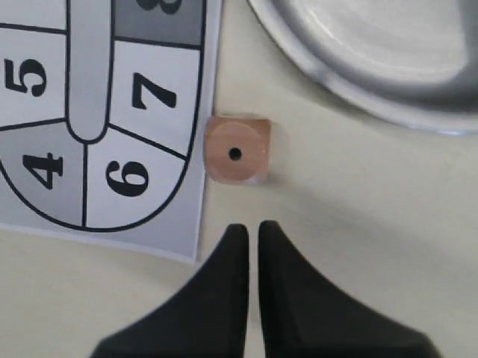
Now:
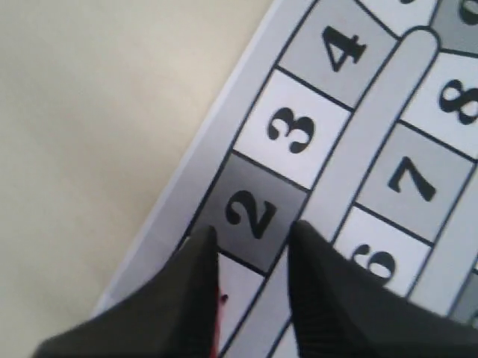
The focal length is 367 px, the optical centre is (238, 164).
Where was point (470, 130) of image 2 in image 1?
out of view
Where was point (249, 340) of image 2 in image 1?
out of view
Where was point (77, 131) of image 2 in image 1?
out of view
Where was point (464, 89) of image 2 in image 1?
out of view
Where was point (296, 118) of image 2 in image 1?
out of view
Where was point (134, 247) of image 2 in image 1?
out of view
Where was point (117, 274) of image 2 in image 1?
out of view
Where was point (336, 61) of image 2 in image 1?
out of view
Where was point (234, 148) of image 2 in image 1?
out of view
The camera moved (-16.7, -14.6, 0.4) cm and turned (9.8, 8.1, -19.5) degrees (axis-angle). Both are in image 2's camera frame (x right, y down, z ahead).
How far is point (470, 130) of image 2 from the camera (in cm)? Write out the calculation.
Match in image 1: out of view, so can't triangulate
Depth ~ 18.6 cm
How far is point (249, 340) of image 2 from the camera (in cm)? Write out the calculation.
Match in image 1: out of view, so can't triangulate
Depth ~ 18.4 cm
